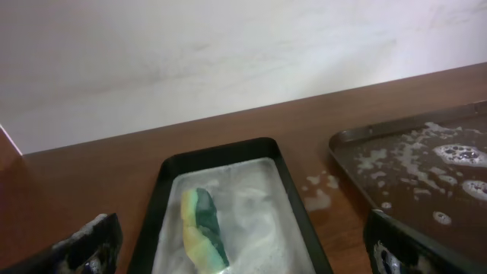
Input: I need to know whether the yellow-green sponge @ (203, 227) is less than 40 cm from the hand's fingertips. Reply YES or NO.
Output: YES
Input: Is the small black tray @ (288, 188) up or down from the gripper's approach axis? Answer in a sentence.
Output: In gripper coordinates, pointing straight at the small black tray @ (288, 188) requires the gripper to move down.
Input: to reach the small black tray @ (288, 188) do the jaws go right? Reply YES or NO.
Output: YES
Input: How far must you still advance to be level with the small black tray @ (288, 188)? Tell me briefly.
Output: 20.0 cm along the approach axis.
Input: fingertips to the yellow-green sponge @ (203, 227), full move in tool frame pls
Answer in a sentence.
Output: It's 4.3 cm left, 12.9 cm down and 12.1 cm forward.
